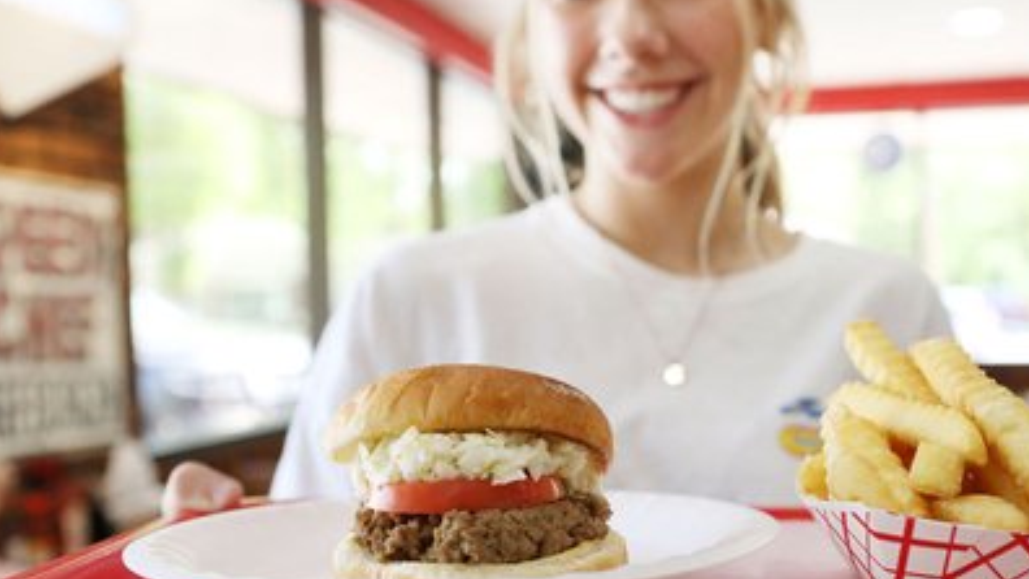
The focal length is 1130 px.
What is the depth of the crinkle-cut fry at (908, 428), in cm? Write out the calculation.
Edge pixels: (833, 394), (987, 449)
True span ~ 5.0 cm
Span in the image = sqrt((987 - 833)**2 + (449 - 394)**2) = 164 px
Distance = focal length * true span / span in the image = 1130 * 5.0 / 164 = 34.5 cm
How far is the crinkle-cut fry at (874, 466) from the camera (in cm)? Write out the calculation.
Edge pixels: (835, 403), (904, 514)
True span ~ 4.1 cm
Span in the image = sqrt((904 - 835)**2 + (514 - 403)**2) = 131 px
Distance = focal length * true span / span in the image = 1130 * 4.1 / 131 = 35.4 cm
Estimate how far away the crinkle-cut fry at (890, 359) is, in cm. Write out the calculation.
Edge pixels: (851, 322), (933, 404)
True span ~ 4.1 cm
Span in the image = sqrt((933 - 851)**2 + (404 - 322)**2) = 116 px
Distance = focal length * true span / span in the image = 1130 * 4.1 / 116 = 39.9 cm
